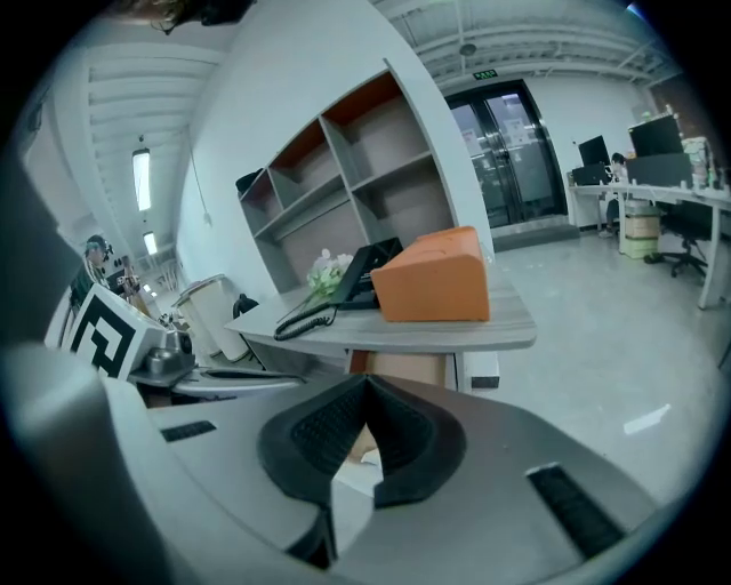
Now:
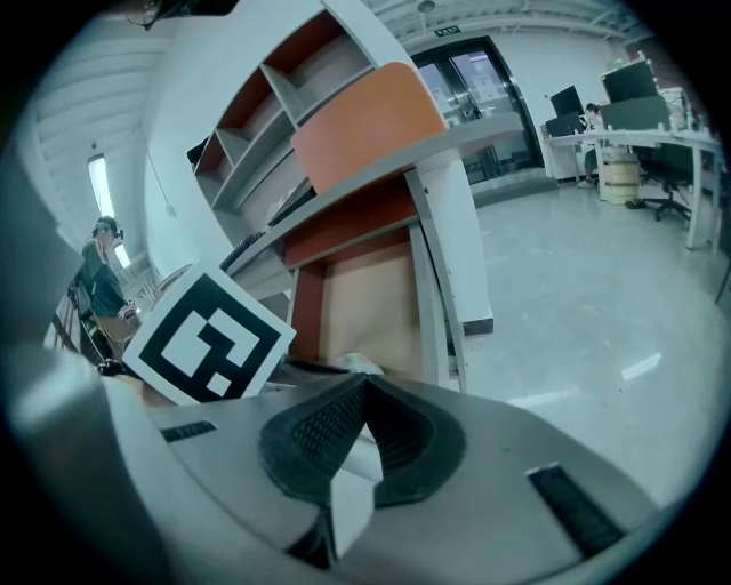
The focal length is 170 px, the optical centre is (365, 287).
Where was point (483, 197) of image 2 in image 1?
[505, 241]
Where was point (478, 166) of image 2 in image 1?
[503, 210]
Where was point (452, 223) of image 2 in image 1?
hidden
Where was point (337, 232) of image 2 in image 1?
hidden
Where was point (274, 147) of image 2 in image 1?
[323, 198]
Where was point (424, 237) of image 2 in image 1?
[453, 360]
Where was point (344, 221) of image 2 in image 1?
hidden
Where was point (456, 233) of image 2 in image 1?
hidden
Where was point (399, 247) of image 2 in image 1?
hidden
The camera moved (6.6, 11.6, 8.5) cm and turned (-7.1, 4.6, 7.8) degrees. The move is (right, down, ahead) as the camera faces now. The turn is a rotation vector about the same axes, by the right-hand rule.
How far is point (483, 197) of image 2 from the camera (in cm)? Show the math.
In image 1: (505, 241)
Lens distortion: too large to triangulate
Estimated depth ≈ 212.5 cm
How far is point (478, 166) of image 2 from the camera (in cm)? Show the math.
In image 1: (503, 210)
Lens distortion: too large to triangulate
Estimated depth ≈ 206.4 cm
